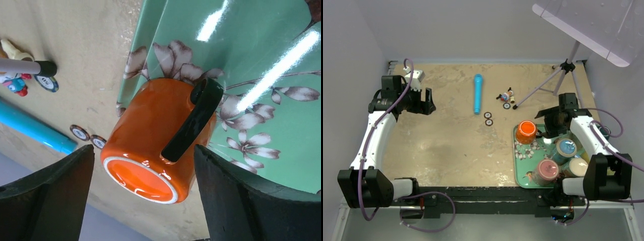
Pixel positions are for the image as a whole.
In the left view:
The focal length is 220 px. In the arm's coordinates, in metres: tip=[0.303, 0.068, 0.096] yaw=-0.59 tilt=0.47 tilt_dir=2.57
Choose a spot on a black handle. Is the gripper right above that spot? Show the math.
Black handle: pixel (191, 120)
Where the gripper would land: (157, 136)
Offset right in the picture ≈ 0.020 m
Offset up in the picture ≈ 0.018 m
Picture right, in the arm's axes = (cos(yaw), sin(yaw)) = (cos(-0.59), sin(-0.59)) = (0.831, -0.556)
Picture up, in the arm's axes = (-sin(yaw), cos(yaw)) = (0.556, 0.831)
Move = offset right · picture right + offset up · picture up = 0.020 · (0.831, -0.556) + 0.018 · (0.556, 0.831) = (0.027, 0.004) m
New position = tip + move = (0.303, 0.068) + (0.027, 0.004) = (0.330, 0.072) m
Distance to move = √(0.027² + 0.004²) = 0.027 m
Lined up (within 0.02 m)? 0.027 ≥ 0.02, so no
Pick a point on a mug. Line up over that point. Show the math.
Mug: pixel (154, 145)
Where the gripper would land: (157, 136)
Offset right in the picture ≈ 0.000 m
Offset up in the picture ≈ -0.004 m
Picture right, in the arm's axes = (cos(yaw), sin(yaw)) = (cos(-0.59), sin(-0.59)) = (0.831, -0.556)
Picture up, in the arm's axes = (-sin(yaw), cos(yaw)) = (0.556, 0.831)
Move = offset right · picture right + offset up · picture up = 0.000 · (0.831, -0.556) + (-0.004) · (0.556, 0.831) = (-0.002, -0.003) m
New position = tip + move = (0.303, 0.068) + (-0.002, -0.003) = (0.301, 0.065) m
Distance to move = √((-0.002)² + (-0.003)²) = 0.004 m
Lined up before moving (within 0.02 m)? 0.004 < 0.02, so yes
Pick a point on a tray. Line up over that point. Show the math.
Tray: pixel (269, 99)
Where the gripper would land: (157, 136)
Offset right in the picture ≈ 0.067 m
Offset up in the picture ≈ 0.013 m
Picture right, in the arm's axes = (cos(yaw), sin(yaw)) = (cos(-0.59), sin(-0.59)) = (0.831, -0.556)
Picture up, in the arm's axes = (-sin(yaw), cos(yaw)) = (0.556, 0.831)
Move = offset right · picture right + offset up · picture up = 0.067 · (0.831, -0.556) + 0.013 · (0.556, 0.831) = (0.063, -0.026) m
New position = tip + move = (0.303, 0.068) + (0.063, -0.026) = (0.366, 0.042) m
Distance to move = √(0.063² + (-0.026)²) = 0.068 m
Lined up before moving (within 0.02 m)? 0.068 ≥ 0.02, so no
